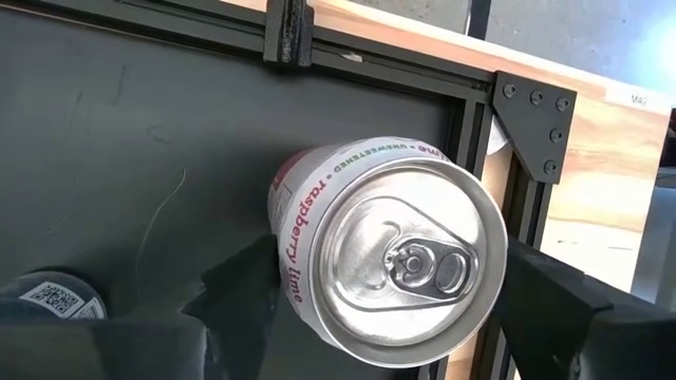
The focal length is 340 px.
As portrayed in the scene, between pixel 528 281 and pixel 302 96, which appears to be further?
pixel 302 96

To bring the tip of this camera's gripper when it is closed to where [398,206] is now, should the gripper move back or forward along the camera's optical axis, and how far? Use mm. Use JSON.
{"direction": "back", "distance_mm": 23}

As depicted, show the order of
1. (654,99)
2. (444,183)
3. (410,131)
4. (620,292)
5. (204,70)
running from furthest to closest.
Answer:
1. (654,99)
2. (410,131)
3. (204,70)
4. (444,183)
5. (620,292)

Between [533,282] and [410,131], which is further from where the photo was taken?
[410,131]

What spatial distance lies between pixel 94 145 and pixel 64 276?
0.221 ft

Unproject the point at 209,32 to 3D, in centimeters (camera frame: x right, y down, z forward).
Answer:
(-6.2, -7.5, 15.8)

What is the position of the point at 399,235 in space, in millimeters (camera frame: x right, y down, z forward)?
(15, 11, 87)

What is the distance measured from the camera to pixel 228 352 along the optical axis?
0.235 feet

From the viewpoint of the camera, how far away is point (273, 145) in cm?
18.7

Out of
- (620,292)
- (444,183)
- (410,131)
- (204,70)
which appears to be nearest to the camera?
(620,292)

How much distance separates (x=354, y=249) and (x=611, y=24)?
0.861 ft

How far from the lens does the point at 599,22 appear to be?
0.227m

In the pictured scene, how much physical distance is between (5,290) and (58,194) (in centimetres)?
4.6

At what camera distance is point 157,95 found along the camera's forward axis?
170 millimetres

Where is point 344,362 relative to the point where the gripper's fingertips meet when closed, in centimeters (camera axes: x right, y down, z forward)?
(-0.9, 8.9, 10.7)

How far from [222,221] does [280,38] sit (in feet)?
0.323

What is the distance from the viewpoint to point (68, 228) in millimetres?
168

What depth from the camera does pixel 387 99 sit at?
19.8 centimetres

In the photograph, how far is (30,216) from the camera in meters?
0.163

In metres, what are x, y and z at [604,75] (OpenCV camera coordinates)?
(0.177, -0.080, 0.229)

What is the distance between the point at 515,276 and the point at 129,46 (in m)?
0.189

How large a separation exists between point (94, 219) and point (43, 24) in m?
0.092

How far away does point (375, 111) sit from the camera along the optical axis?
0.197 m

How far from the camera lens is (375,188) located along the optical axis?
8.4cm

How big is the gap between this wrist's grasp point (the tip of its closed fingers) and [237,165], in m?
0.106

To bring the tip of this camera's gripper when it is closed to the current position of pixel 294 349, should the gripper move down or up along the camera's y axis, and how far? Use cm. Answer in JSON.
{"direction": "down", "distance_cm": 7.7}
